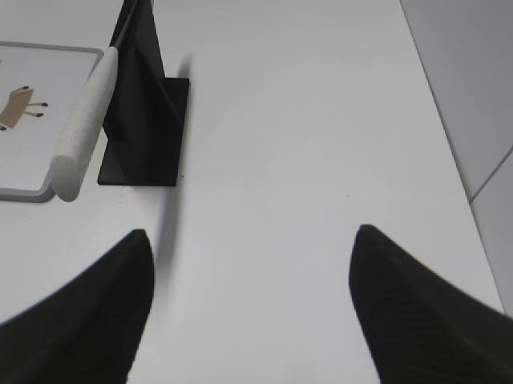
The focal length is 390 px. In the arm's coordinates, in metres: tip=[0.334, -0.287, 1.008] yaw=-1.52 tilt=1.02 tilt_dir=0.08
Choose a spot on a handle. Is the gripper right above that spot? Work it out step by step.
Handle: pixel (75, 146)
Going straight down, the gripper lands at: (265, 371)
Error right in the picture: about -0.113 m
Error up in the picture: about 0.109 m
Picture right, in the arm's axes = (cos(yaw), sin(yaw)) = (cos(-1.52), sin(-1.52)) = (0.051, -0.999)
Picture up, in the arm's axes = (-sin(yaw), cos(yaw)) = (0.999, 0.051)
Move = error right * picture right + error up * picture up = -0.113 * (0.051, -0.999) + 0.109 * (0.999, 0.051) = (0.103, 0.118) m
Goal = tip + move = (0.334, -0.287) + (0.103, 0.118) = (0.437, -0.169) m
Length of the move = sqrt(0.103^2 + 0.118^2) = 0.157 m
Lined up (within 0.02 m)? 0.157 >= 0.02, so no
